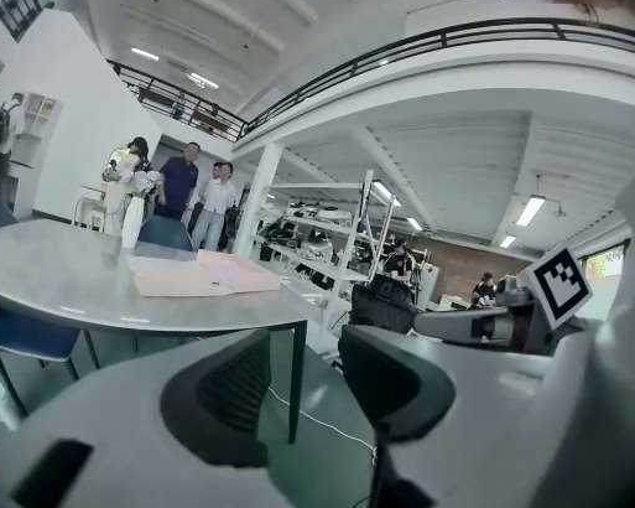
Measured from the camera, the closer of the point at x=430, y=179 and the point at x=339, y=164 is the point at x=430, y=179.
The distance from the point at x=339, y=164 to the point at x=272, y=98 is 3.8m.
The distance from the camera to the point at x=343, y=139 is 2.7m.
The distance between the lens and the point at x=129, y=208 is 0.5m.
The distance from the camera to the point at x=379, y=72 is 1.4m.
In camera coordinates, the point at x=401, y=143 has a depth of 2.3m.
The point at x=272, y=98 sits 4.8m from the camera.
